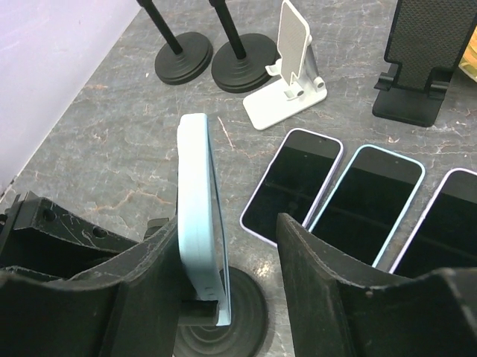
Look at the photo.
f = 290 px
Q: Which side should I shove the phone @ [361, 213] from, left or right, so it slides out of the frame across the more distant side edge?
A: right
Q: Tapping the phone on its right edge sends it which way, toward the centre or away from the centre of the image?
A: toward the centre
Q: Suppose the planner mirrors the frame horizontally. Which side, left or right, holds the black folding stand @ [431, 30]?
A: left
